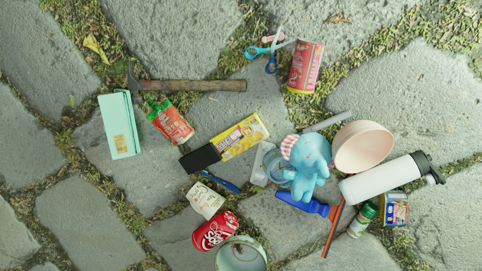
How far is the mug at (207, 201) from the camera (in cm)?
102.6
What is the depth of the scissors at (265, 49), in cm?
84.5
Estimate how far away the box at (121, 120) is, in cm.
95.9
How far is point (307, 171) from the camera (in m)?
0.804
